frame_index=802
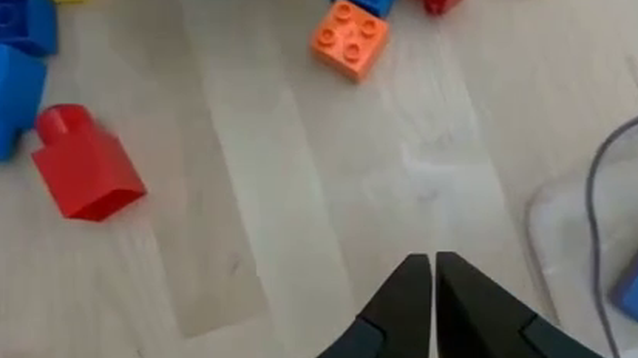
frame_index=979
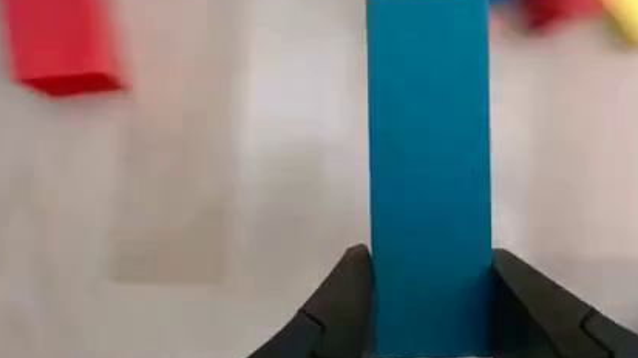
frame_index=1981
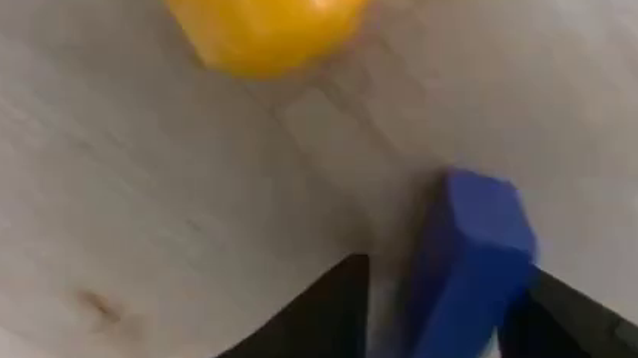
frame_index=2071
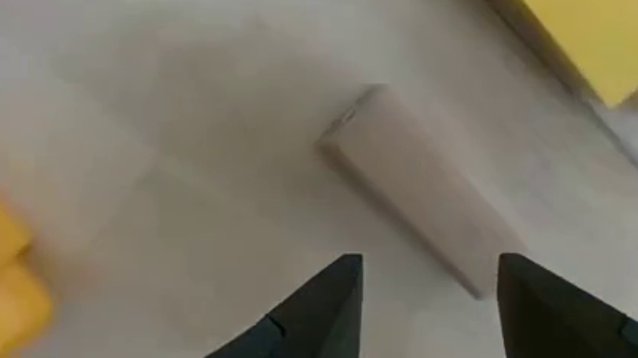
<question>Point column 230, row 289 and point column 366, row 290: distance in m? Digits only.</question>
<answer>0.045</answer>
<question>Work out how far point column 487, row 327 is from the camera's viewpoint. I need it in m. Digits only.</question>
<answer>0.179</answer>
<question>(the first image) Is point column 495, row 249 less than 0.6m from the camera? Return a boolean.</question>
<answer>True</answer>
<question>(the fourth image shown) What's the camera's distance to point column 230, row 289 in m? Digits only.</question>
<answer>0.165</answer>
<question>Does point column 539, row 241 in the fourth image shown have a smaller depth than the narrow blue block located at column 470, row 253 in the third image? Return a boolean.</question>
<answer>False</answer>
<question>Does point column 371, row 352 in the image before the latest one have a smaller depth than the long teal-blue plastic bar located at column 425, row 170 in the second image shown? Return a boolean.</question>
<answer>False</answer>
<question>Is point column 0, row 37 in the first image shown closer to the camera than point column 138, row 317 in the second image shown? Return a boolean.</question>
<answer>False</answer>
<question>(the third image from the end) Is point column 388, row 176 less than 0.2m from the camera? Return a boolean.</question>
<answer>True</answer>
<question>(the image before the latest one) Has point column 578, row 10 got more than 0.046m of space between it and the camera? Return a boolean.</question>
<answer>True</answer>
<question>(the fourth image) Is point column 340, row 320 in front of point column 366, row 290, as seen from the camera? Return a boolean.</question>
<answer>True</answer>
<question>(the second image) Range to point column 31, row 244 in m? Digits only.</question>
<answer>0.218</answer>
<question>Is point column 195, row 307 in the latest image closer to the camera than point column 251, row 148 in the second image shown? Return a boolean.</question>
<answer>True</answer>
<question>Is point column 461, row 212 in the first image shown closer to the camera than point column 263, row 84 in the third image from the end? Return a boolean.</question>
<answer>False</answer>
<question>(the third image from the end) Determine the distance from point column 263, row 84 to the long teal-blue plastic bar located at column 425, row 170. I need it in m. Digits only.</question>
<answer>0.151</answer>
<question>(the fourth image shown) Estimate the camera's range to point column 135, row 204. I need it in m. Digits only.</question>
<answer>0.156</answer>
